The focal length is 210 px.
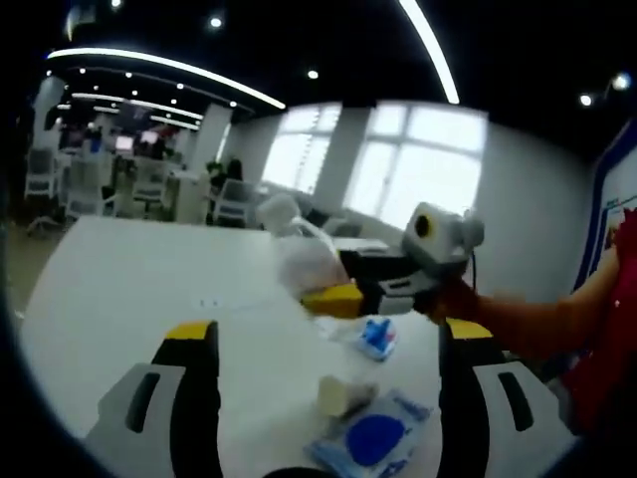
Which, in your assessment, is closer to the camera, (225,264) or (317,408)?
(317,408)

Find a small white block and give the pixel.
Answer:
[343,393]

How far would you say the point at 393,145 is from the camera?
264.7 cm

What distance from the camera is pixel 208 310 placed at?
0.39m

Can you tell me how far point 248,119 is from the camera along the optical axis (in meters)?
5.28

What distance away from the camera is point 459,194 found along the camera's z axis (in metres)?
2.09

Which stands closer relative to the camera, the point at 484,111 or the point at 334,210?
the point at 484,111

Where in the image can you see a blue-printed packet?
[373, 438]

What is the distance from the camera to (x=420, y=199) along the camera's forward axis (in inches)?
95.48

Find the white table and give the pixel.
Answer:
(149, 279)

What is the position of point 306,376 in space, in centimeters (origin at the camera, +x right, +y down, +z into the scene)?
(-3.8, 25.4, 31.5)

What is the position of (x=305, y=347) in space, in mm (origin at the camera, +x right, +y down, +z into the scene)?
(-47, 236, 398)

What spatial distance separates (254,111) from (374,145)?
378.0cm

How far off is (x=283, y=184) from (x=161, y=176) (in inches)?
94.25

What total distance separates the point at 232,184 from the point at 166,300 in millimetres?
2346

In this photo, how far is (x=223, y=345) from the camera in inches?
12.48

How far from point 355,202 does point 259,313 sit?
2.72m

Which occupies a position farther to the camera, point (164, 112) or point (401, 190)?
point (164, 112)

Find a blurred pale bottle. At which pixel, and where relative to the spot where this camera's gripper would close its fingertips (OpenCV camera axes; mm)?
(304, 257), offset (-15, -33, 38)

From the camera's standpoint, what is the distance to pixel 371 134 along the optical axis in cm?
286.9

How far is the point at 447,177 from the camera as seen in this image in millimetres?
2188
